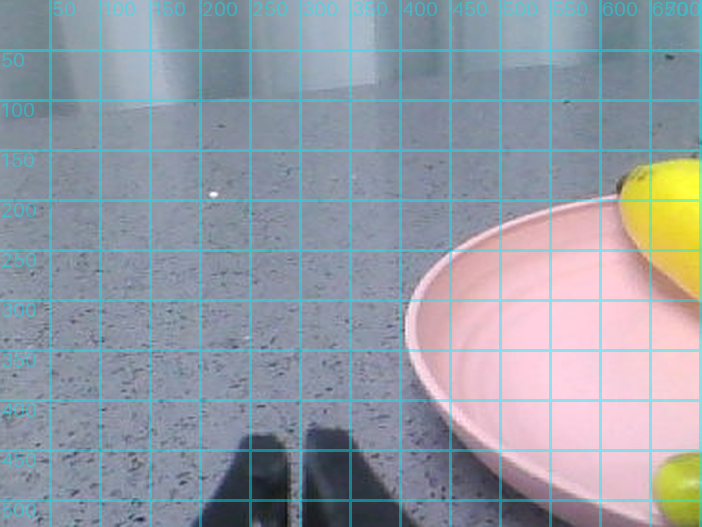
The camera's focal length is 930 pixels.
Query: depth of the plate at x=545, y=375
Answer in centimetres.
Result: Roughly 29.2 cm
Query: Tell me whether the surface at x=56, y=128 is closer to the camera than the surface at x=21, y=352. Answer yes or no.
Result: No
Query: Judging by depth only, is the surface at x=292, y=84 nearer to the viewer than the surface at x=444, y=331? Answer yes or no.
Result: No
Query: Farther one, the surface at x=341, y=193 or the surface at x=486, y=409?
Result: The surface at x=341, y=193
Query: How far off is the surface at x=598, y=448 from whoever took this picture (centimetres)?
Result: Roughly 25.9 cm
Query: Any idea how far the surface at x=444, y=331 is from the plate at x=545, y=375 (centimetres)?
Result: Roughly 3.3 cm
